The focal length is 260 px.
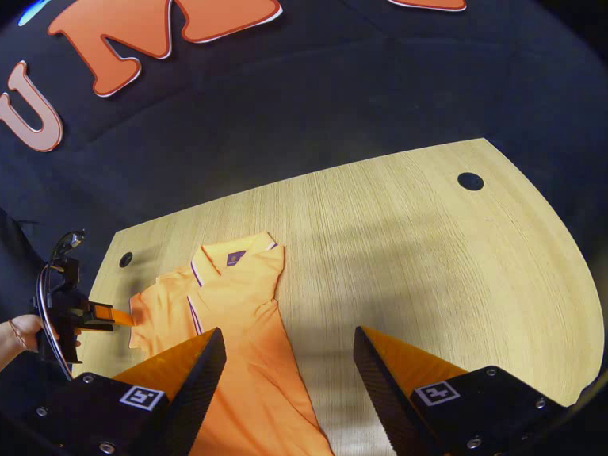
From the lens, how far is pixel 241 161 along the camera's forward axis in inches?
20.35

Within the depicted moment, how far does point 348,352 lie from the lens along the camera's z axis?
0.284 metres

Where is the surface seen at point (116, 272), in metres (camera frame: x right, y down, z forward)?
(-0.498, 0.136, 0.541)

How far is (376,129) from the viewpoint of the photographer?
46.0 cm

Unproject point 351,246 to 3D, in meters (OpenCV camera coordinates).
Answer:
(0.077, 0.033, 0.403)

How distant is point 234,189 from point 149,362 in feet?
1.778

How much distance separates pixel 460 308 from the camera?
0.907ft

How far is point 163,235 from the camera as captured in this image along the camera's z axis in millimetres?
581

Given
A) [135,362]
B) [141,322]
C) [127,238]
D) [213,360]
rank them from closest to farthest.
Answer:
1. [213,360]
2. [135,362]
3. [141,322]
4. [127,238]

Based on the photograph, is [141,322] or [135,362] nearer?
[135,362]

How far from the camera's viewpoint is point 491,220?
1.133 ft

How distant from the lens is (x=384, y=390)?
0.277 feet

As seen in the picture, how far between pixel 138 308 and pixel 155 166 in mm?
358

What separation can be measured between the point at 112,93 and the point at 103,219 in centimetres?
46.1

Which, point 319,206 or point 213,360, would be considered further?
point 319,206

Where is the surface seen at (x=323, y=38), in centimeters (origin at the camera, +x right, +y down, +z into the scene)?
(3.9, -32.0, 27.9)

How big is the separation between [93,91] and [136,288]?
0.493m

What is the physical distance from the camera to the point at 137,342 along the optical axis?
0.366 m

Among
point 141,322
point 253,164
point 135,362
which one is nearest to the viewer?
point 135,362

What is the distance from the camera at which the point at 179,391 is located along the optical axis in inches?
2.89

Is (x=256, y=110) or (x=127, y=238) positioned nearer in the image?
(x=256, y=110)

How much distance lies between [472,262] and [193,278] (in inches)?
18.95

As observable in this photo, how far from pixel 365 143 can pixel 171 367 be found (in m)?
0.525
